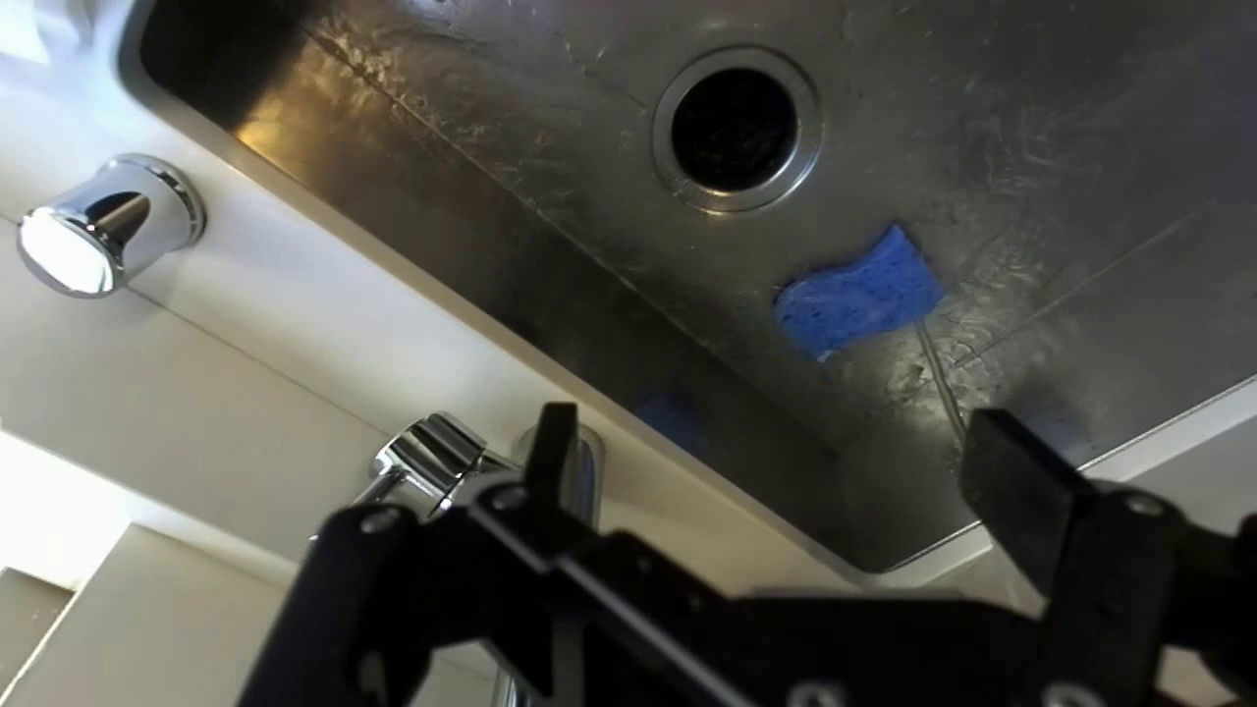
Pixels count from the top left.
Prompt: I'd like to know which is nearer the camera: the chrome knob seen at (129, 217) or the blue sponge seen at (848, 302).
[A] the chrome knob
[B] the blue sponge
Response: [A] the chrome knob

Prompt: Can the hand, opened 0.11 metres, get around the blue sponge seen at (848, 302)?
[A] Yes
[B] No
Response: [A] Yes

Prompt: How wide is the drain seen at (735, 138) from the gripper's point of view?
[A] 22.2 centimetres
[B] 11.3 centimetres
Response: [B] 11.3 centimetres

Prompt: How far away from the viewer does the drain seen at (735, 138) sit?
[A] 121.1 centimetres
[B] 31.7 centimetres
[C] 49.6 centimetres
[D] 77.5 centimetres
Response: [C] 49.6 centimetres

